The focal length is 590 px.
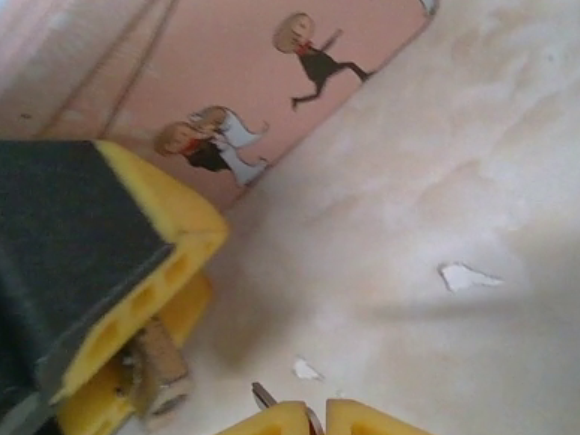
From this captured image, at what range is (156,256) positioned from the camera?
0.411 ft

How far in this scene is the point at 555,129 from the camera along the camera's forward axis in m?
0.137

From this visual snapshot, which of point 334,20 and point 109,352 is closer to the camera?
point 109,352

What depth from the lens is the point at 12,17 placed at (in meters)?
0.163

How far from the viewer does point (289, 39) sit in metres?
0.166

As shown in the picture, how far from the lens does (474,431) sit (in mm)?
128

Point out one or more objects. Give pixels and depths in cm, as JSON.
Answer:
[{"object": "padlock", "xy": [154, 377], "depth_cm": 13.9}, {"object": "key", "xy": [262, 395], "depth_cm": 16.6}]

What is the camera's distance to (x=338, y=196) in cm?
17.7

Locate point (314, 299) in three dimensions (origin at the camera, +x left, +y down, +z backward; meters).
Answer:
(-0.007, 0.024, -0.171)

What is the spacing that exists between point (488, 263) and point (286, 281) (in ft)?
0.212

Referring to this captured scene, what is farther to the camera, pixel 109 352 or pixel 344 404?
pixel 109 352

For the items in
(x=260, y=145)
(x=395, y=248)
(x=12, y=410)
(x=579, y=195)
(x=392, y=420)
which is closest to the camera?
(x=392, y=420)

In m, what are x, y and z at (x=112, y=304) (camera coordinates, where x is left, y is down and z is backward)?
(0.035, 0.017, -0.118)

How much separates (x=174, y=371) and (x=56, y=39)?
0.279 feet

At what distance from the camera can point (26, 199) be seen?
0.407 ft

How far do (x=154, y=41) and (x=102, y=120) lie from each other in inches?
1.09

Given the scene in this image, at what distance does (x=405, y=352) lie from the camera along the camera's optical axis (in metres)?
0.145

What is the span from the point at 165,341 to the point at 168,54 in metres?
0.075
